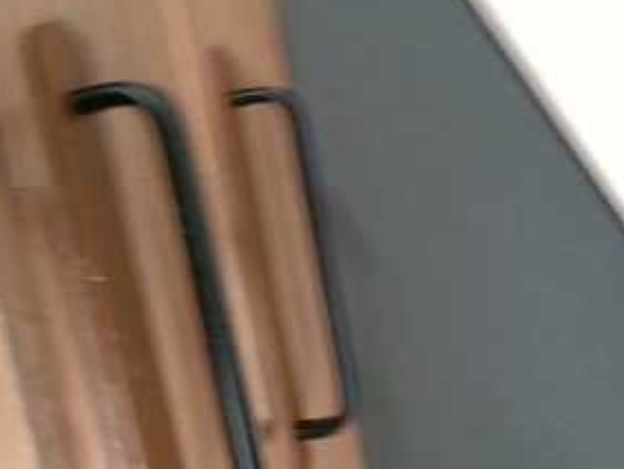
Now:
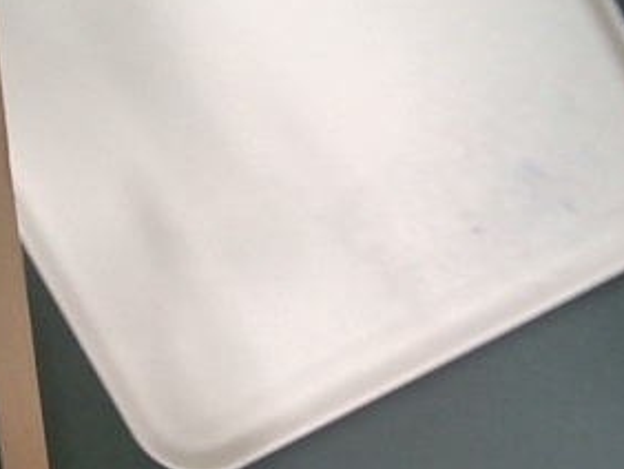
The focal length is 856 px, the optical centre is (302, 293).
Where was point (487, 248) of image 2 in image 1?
out of view
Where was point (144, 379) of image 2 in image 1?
out of view
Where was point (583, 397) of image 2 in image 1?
out of view
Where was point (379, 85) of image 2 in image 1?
out of view
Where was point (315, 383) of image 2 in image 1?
out of view
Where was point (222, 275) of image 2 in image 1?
out of view
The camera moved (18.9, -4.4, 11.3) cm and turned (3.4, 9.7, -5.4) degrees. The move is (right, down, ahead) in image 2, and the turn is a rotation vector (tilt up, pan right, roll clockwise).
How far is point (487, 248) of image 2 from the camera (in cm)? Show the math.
Same point in image 1: out of view, so can't triangulate
Depth ≈ 37.3 cm
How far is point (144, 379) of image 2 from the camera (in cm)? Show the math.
Same point in image 1: out of view, so can't triangulate
Depth ≈ 39.4 cm
